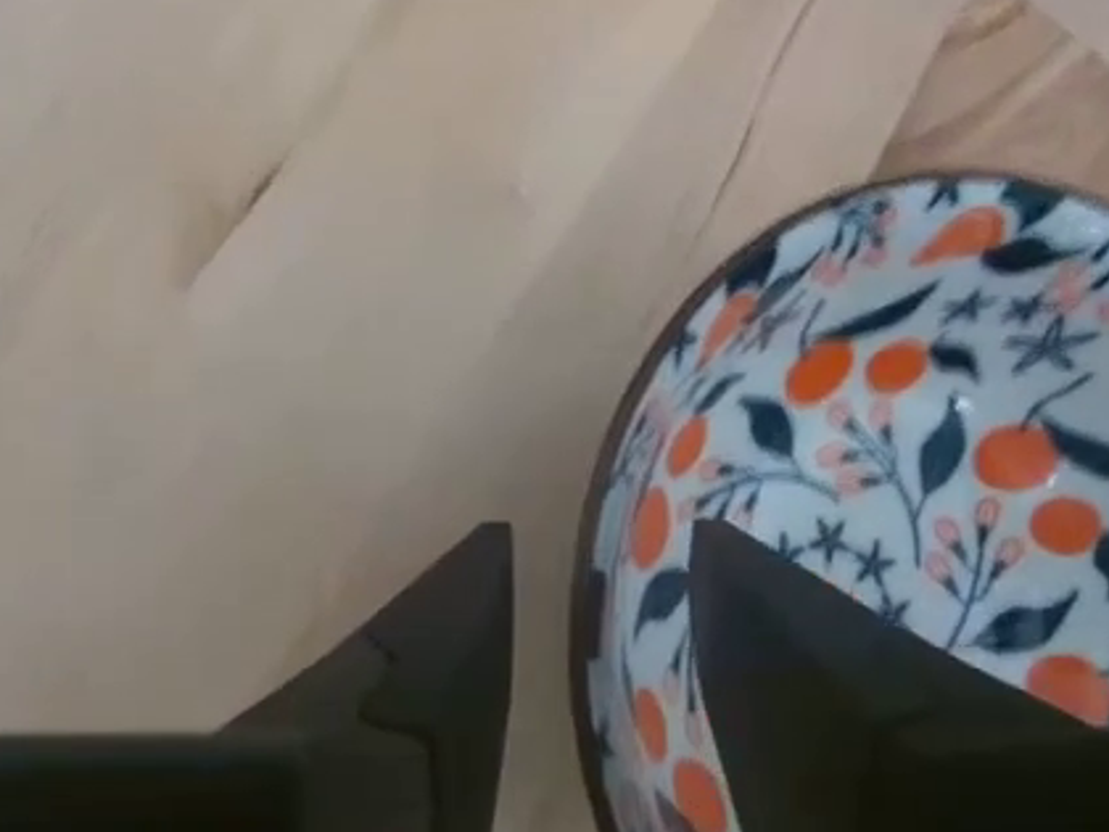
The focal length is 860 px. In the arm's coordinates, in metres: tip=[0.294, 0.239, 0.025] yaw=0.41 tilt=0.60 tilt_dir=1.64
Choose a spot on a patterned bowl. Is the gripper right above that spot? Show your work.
Patterned bowl: pixel (967, 392)
Going straight down, the gripper lands at: (547, 564)
Gap right in the image ≈ 0.063 m
Gap up in the image ≈ 0.026 m
Image right, in the arm's axes = (cos(yaw), sin(yaw)) = (cos(0.41), sin(0.41)) = (0.917, 0.399)
Image up, in the arm's axes = (-sin(yaw), cos(yaw)) = (-0.399, 0.917)
Move = gap right * image right + gap up * image up = 0.063 * (0.917, 0.399) + 0.026 * (-0.399, 0.917) = (0.047, 0.049) m
Goal = tip + move = (0.294, 0.239) + (0.047, 0.049) = (0.341, 0.288) m
Distance to move = sqrt(0.047^2 + 0.049^2) = 0.068 m
Lined up (within 0.02 m)? 0.068 >= 0.02, so no
